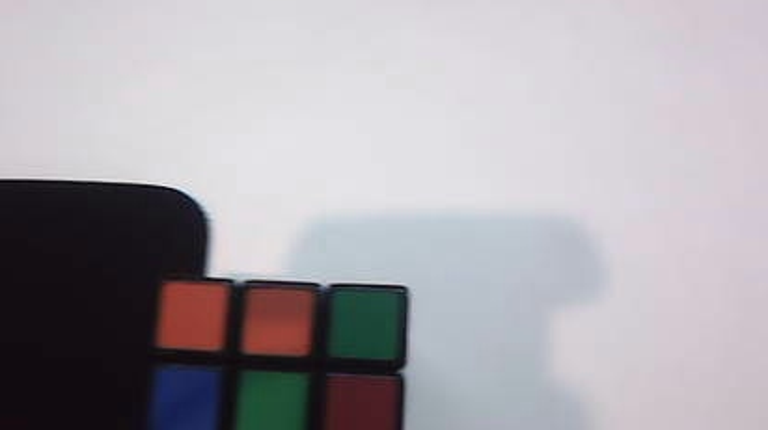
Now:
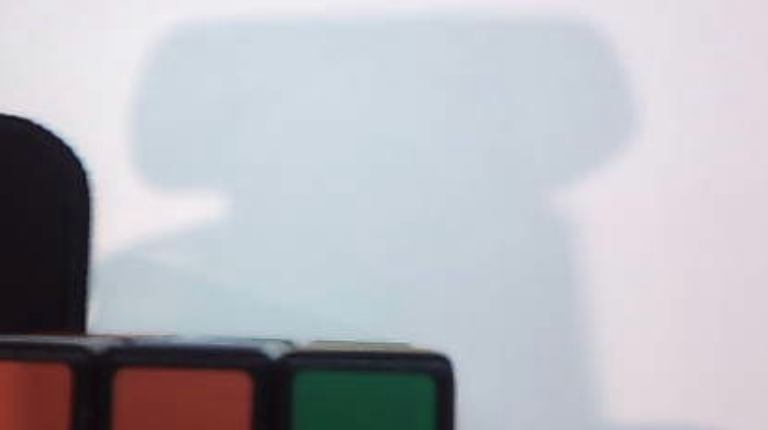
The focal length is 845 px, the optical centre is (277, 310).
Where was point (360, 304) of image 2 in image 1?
hidden
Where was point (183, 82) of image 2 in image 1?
[266, 171]
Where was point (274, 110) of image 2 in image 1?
[318, 187]
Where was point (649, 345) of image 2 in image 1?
[538, 325]
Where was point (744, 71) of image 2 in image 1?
[591, 169]
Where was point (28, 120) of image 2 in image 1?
[176, 190]
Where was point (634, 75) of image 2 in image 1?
[527, 170]
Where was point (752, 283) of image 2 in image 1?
[599, 289]
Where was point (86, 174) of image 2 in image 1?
[208, 221]
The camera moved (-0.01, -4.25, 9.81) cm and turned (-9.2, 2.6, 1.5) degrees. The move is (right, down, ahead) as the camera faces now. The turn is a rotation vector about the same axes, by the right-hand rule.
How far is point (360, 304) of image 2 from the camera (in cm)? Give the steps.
In image 1: hidden, so can't triangulate
Depth by eye ~ 14.7 cm
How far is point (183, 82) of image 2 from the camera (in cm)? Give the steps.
In image 1: (266, 171)
Lens distortion: small
With the camera's turn undone = (266, 171) rotated by (9.2, -2.6, -1.5) degrees = (221, 27)
Parallax in y = 27 - 82 = -55 px
Pixels from centre = 27 - 310 = -283 px
Depth = (focal length * move down - pixels from centre * move ahead) / parallax = (845 * (-4.25) - (-283) * 9.81) / (-55) = (-3591.25 - (-2776.23)) / (-55) = -815.02 / (-55) = 14.8 cm
